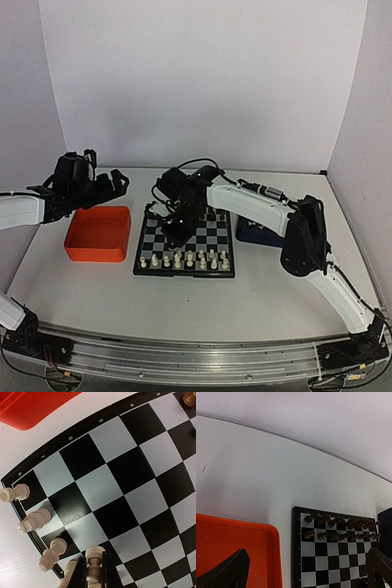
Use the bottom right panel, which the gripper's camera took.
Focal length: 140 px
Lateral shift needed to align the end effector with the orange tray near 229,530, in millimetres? 148 mm to the left
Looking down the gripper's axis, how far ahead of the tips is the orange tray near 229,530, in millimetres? Approximately 110 mm
